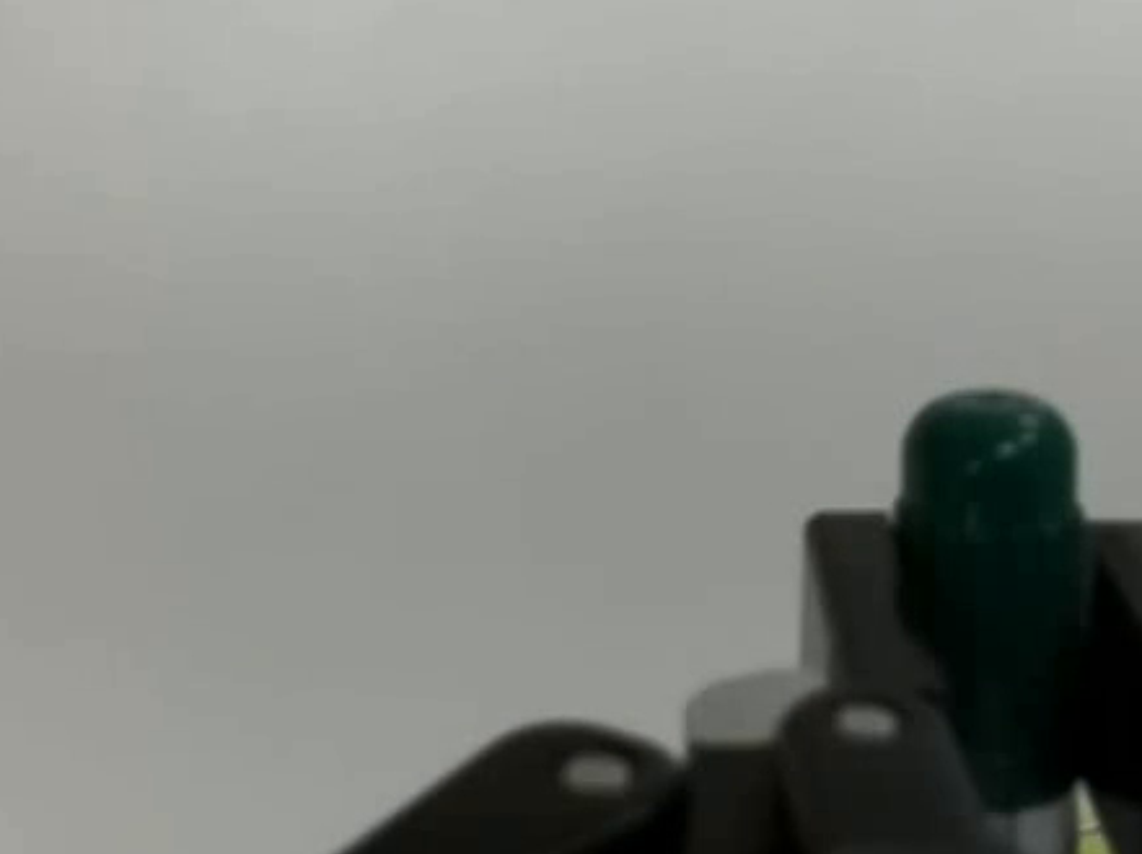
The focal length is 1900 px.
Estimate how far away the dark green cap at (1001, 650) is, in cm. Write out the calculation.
Real size ≈ 3.5 cm
Edge pixels: (978, 391), (1016, 808)
Apparent size = √((1016 − 978)² + (808 − 391)²) = 419 px
Depth = focal length × real size / apparent size = 1900 × 3.5 / 419 = 15.9 cm
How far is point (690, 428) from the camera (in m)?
0.328
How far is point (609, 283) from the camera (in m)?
0.328
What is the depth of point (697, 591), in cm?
32.4
